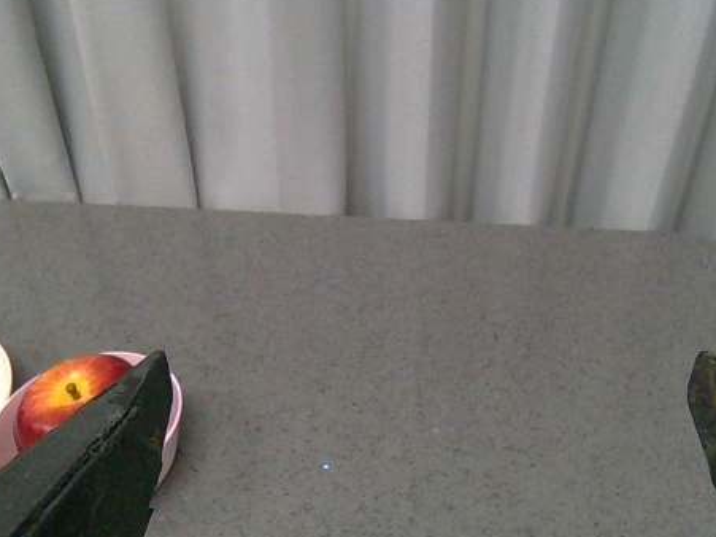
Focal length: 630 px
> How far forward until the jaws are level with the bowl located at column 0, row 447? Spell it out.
twenty centimetres
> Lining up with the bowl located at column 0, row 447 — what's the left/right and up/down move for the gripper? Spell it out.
left: twenty-four centimetres; down: twenty-five centimetres
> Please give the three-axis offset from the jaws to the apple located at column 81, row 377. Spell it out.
left: nineteen centimetres; down: twenty-two centimetres; forward: twenty-two centimetres
